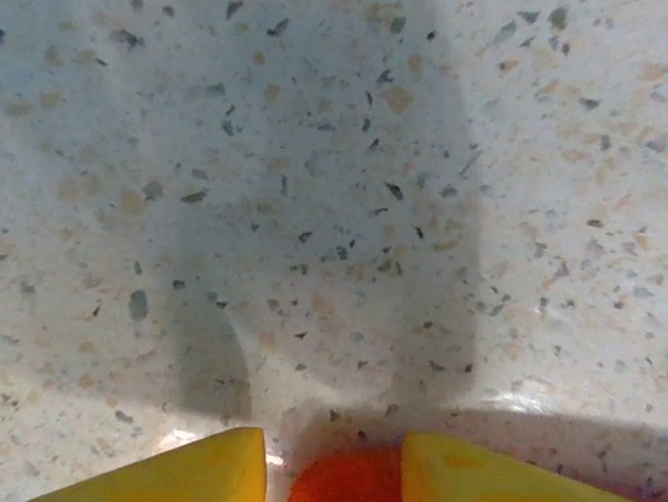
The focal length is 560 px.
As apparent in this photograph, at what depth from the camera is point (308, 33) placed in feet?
0.263

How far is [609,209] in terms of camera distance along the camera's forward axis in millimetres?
88

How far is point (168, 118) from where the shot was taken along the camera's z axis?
8.4 centimetres

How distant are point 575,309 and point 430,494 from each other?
4.2 cm

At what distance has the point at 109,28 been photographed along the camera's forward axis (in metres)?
0.080

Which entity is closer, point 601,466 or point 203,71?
point 203,71

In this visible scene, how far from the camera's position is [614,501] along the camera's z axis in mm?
67

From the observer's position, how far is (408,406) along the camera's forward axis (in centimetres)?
9.9

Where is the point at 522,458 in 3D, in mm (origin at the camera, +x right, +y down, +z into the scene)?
(34, 38, 102)

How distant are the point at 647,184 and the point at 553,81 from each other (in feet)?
0.074

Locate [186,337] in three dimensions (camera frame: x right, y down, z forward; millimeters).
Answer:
(-25, 15, 95)

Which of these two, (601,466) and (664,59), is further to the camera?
(601,466)

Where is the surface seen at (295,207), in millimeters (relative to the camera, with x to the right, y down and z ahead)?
(-6, -7, 88)

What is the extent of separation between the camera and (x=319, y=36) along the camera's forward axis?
80 mm

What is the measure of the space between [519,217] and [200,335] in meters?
0.056

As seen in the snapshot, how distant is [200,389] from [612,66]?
8.4cm

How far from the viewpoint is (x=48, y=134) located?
0.276ft

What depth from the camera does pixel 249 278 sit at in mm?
92

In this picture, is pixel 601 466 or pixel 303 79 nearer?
pixel 303 79

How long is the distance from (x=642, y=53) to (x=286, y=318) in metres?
0.067

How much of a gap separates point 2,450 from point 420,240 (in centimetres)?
8.6
